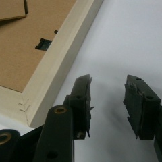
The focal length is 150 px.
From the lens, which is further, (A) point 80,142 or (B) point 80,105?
(A) point 80,142

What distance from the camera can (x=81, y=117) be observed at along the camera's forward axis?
0.075 metres

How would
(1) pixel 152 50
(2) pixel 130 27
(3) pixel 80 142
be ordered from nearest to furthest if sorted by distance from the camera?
(3) pixel 80 142
(1) pixel 152 50
(2) pixel 130 27

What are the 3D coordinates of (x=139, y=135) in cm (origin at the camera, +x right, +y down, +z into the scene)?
(3.2, 3.0, 7.8)

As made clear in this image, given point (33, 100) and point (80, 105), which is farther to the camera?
point (33, 100)

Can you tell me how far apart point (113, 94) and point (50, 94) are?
0.056m

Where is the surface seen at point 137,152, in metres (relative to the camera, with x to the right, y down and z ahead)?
(0.041, 0.053, 0.104)

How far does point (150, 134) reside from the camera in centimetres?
7.5

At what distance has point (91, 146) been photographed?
0.377ft

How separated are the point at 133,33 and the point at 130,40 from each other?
0.011 meters

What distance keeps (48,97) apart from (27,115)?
23 mm

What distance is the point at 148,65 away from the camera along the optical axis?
134mm

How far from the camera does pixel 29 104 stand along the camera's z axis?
0.411ft

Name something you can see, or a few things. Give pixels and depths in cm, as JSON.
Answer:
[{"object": "small black turn clip", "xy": [43, 43], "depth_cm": 16.2}]

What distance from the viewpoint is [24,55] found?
0.162 m

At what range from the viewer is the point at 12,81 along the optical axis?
0.486 feet

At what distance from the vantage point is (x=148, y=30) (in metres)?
0.153

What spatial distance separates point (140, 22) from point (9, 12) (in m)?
0.162
